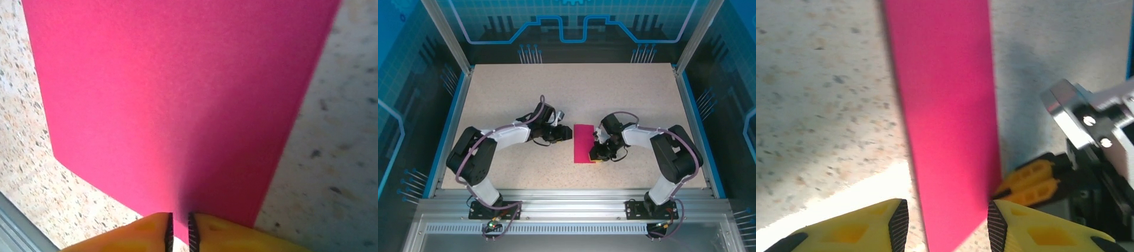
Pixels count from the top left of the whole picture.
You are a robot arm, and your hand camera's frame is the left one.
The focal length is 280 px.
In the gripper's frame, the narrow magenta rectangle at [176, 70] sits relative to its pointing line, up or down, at 5.3 centimetres up.
